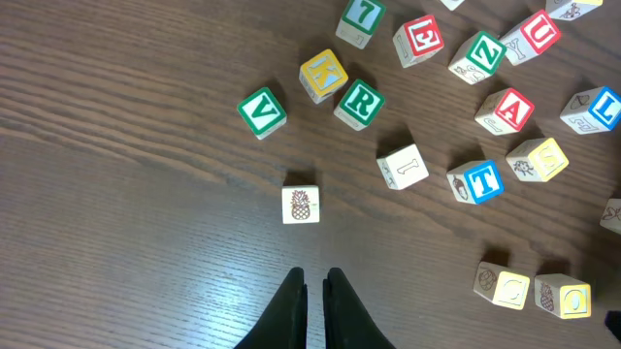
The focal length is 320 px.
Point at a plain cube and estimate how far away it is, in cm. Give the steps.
Location: (402, 164)
Edge pixels: (384, 176), (422, 159)
Size in pixels = √((422 − 384)² + (176 − 159)²) = 42 px
Physical size ≈ 3.5 cm
Depth = focal length × physical size ÷ size in pixels = 320 × 3.5 ÷ 42 = 26.7 cm
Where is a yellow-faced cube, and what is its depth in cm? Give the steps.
Location: (324, 78)
Edge pixels: (311, 59), (333, 92)
Size in pixels = √((333 − 311)² + (92 − 59)²) = 40 px
Physical size ≈ 3.2 cm
Depth = focal length × physical size ÷ size in pixels = 320 × 3.2 ÷ 40 = 25.6 cm
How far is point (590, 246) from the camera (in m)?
0.315
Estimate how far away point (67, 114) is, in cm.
27.0
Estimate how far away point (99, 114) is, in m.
0.272
